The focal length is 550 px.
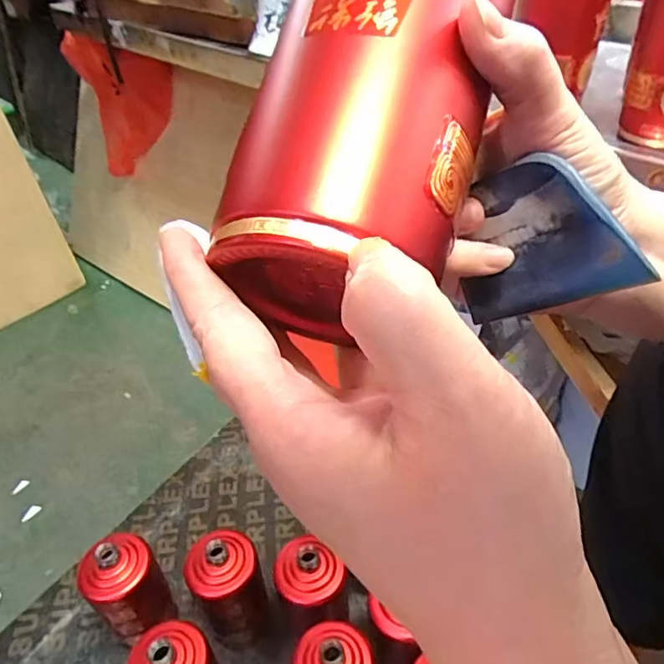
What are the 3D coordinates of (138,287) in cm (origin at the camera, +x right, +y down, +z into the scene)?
(-52.0, -12.0, 147.8)

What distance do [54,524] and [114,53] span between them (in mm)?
940

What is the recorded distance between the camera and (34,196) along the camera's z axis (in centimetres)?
143.3

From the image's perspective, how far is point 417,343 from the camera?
0.12 meters

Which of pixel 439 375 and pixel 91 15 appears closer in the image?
pixel 439 375

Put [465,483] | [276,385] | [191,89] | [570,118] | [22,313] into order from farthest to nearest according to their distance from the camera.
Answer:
[22,313] → [191,89] → [570,118] → [276,385] → [465,483]

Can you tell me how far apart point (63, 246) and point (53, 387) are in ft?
1.51

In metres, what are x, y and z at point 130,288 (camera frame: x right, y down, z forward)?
(-0.554, -0.119, 1.515)

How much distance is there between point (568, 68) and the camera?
0.54m

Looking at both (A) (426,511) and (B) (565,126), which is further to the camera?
(B) (565,126)

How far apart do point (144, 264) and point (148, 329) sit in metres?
0.20

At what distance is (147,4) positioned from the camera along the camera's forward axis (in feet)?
3.01

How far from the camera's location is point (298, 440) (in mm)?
133

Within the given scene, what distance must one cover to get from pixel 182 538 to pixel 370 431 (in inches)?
30.90

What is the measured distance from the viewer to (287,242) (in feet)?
0.49

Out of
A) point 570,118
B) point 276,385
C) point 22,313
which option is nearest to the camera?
point 276,385

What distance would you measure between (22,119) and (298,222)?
8.319 feet

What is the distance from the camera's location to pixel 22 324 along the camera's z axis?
1.44 meters

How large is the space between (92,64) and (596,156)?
4.534 ft

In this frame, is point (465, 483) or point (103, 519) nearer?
point (465, 483)

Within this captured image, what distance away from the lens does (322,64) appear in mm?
177

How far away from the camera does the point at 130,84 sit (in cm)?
125.0

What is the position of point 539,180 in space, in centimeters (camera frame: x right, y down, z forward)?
(7.7, -5.6, 20.3)
